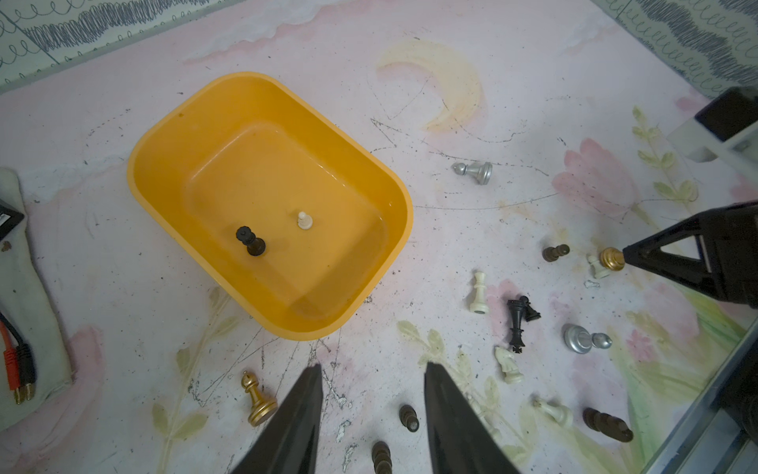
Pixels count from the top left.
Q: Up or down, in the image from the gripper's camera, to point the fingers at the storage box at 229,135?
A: up
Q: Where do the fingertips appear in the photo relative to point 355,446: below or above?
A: above
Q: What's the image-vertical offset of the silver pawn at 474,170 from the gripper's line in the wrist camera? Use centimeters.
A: up 0.4 centimetres
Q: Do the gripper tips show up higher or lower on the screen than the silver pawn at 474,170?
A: lower
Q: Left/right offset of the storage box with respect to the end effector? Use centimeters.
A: left 16.5 centimetres
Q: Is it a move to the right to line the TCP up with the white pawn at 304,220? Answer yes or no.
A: no
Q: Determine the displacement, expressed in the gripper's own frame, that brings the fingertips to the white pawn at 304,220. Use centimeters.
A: left 7.3 centimetres, down 3.0 centimetres and forward 19.3 centimetres
